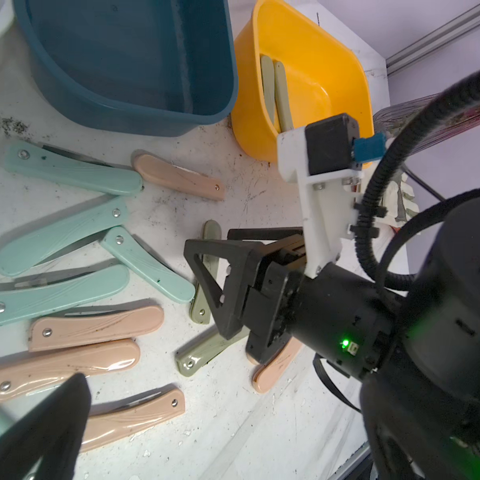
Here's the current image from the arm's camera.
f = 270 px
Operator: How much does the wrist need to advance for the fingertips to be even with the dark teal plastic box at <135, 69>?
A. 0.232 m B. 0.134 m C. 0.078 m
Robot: A. 0.232 m
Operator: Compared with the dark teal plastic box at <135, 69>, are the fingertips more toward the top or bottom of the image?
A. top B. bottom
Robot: B. bottom
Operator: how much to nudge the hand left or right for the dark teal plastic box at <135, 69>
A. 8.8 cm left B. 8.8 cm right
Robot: A. 8.8 cm left
